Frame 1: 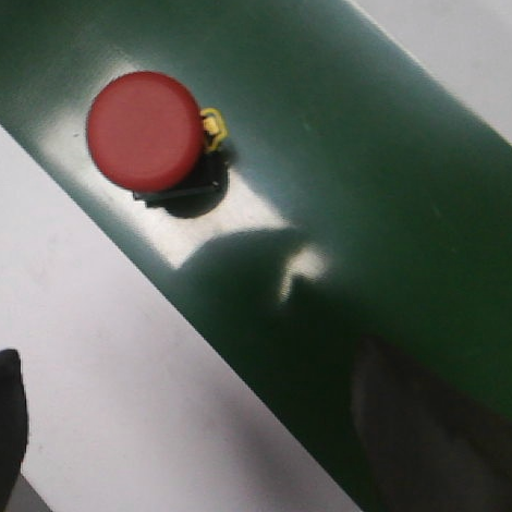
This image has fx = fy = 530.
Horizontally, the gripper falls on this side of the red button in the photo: right
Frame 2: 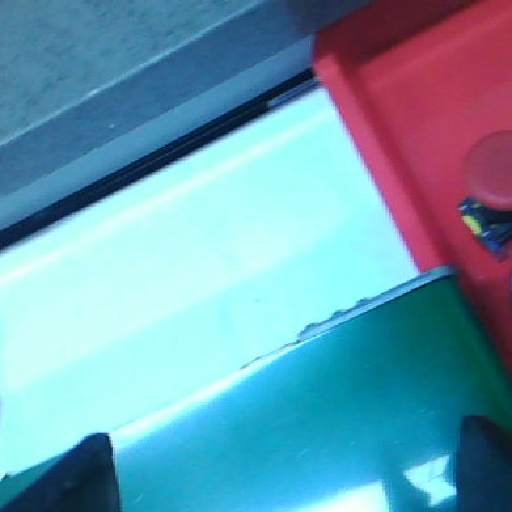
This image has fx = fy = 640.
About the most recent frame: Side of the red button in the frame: right.
